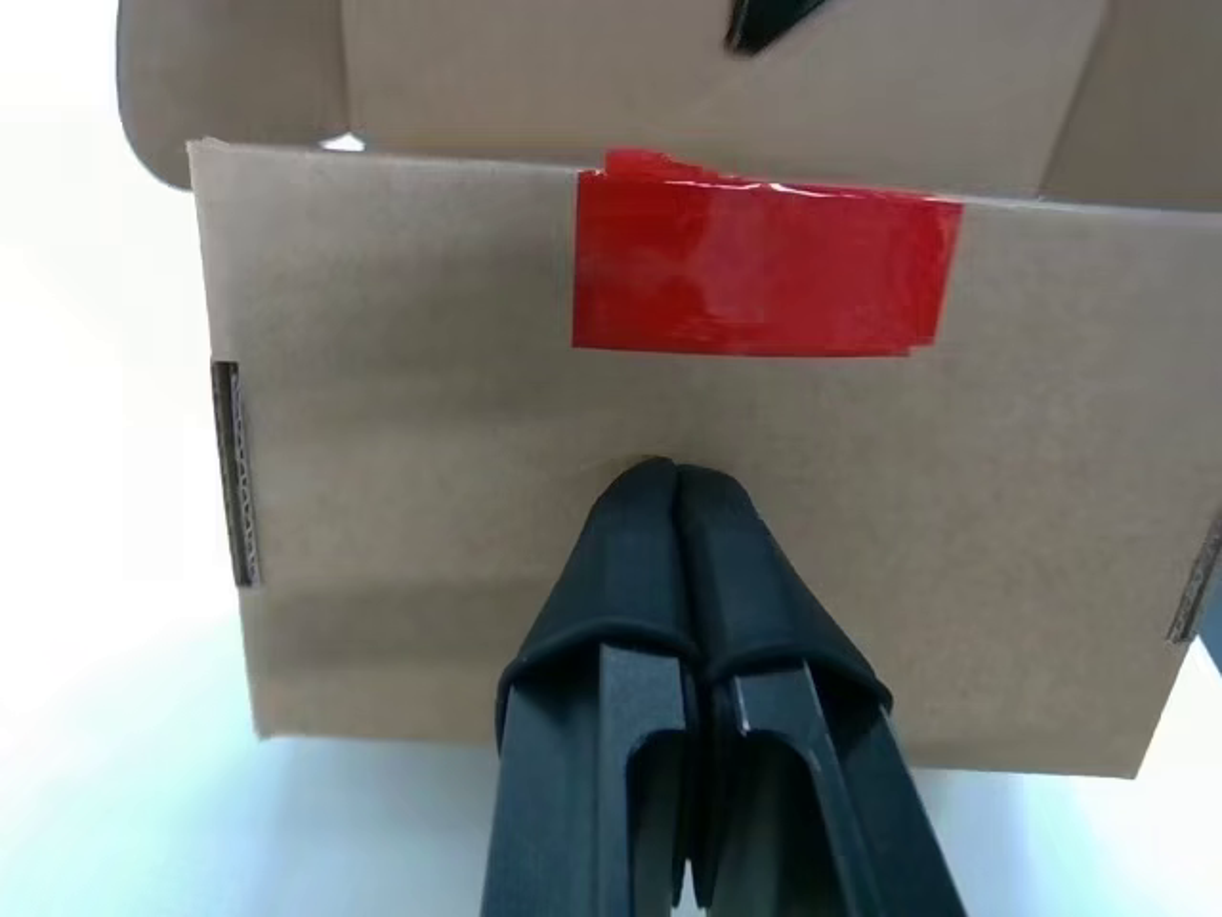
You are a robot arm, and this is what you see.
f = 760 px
need width of the tape near x=764, y=266
Use centimetres. If something is missing from the image, reply unknown.

2.1 cm.

